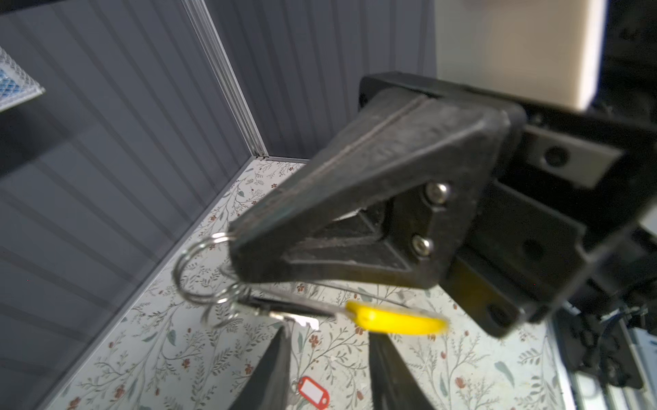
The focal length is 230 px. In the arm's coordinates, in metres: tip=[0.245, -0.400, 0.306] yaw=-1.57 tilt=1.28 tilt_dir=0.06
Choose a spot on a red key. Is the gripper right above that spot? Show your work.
Red key: at (312, 388)
Where the gripper would land: below the picture
Offset right in the picture ≈ -0.077 m
Offset up in the picture ≈ 0.036 m
Picture right, in the arm's axes = (cos(yaw), sin(yaw)) = (cos(-1.57), sin(-1.57)) = (0.001, -1.000)
Picture up, in the arm's axes = (-sin(yaw), cos(yaw)) = (1.000, 0.001)
Move = offset right * picture right + offset up * picture up = -0.077 * (0.001, -1.000) + 0.036 * (1.000, 0.001) = (0.036, 0.077) m
Goal = tip + move = (0.245, -0.400) + (0.036, 0.077) = (0.281, -0.323) m
Length of the move = sqrt(0.036^2 + 0.077^2) = 0.085 m
Lined up (within 0.02 m)? 0.085 >= 0.02, so no
